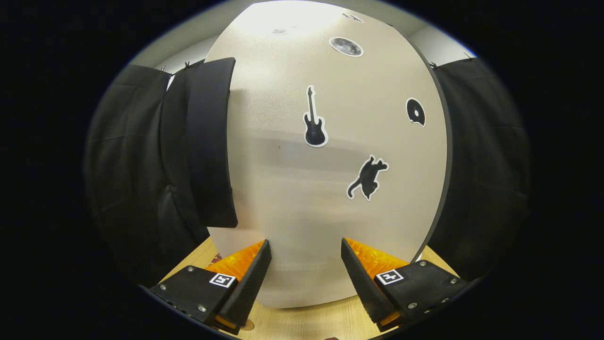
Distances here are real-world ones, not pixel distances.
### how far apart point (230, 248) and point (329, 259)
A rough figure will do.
Around 126 millimetres, point to point.

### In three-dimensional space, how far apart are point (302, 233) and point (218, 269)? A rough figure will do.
About 98 millimetres.

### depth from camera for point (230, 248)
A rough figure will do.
Close to 143 millimetres.

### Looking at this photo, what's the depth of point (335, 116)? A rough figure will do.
The depth is 132 millimetres.

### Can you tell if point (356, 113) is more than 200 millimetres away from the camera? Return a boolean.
False

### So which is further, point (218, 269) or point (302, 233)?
I'd go with point (302, 233).

